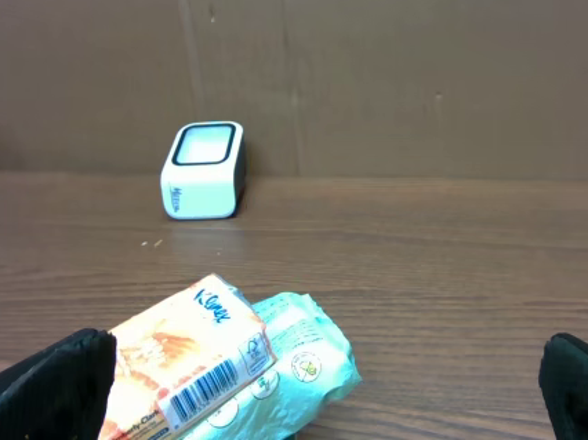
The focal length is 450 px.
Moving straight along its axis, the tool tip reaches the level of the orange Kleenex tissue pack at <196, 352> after 6 cm.
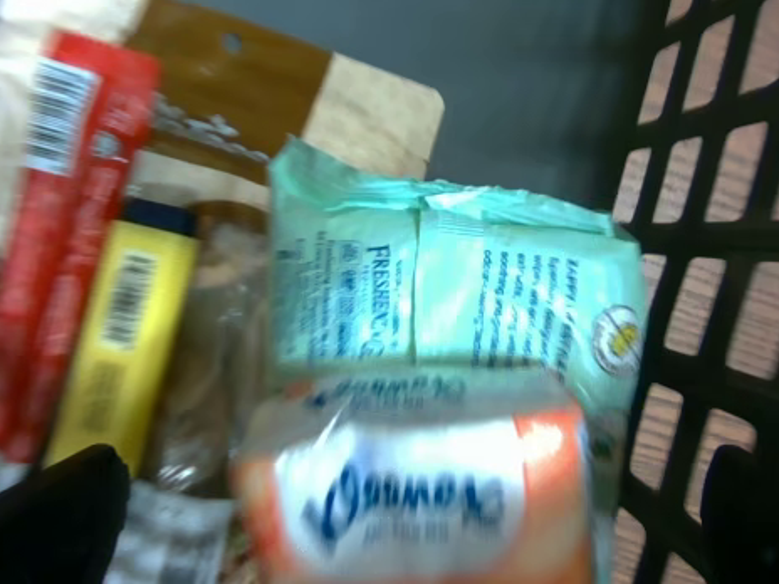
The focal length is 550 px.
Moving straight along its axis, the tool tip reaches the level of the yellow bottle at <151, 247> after 8 cm.
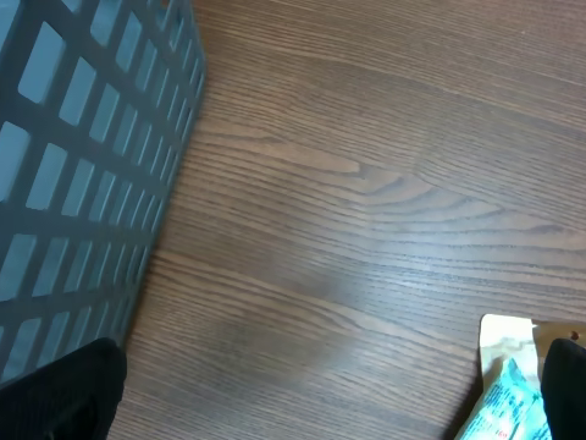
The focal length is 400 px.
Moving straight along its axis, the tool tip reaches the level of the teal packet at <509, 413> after 13 cm.
